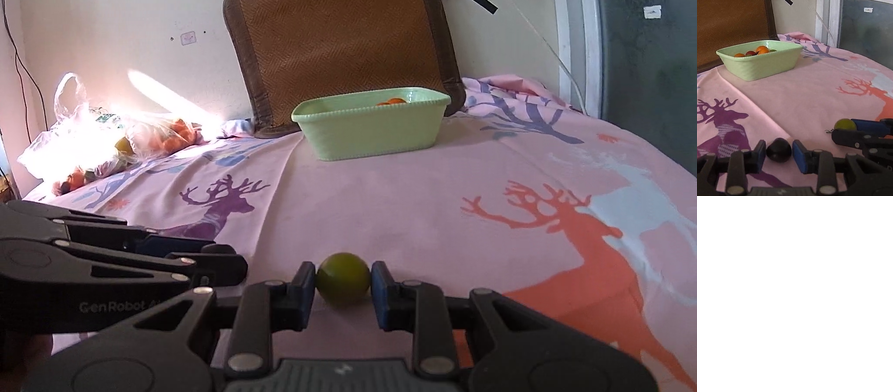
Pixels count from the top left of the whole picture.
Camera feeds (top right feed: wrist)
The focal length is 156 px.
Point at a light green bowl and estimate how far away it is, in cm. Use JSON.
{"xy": [761, 64], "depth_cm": 28.7}
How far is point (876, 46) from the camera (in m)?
0.51
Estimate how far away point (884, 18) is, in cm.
41.6
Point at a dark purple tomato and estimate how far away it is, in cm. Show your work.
Location: (779, 150)
Endpoints: (771, 160), (788, 142)
Size in the image = √((788 − 771)² + (160 − 142)²) = 25 px
Real size ≈ 2.3 cm
Depth = focal length × real size / size in the image = 156 × 2.3 / 25 = 14.4 cm
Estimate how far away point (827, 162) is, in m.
0.09
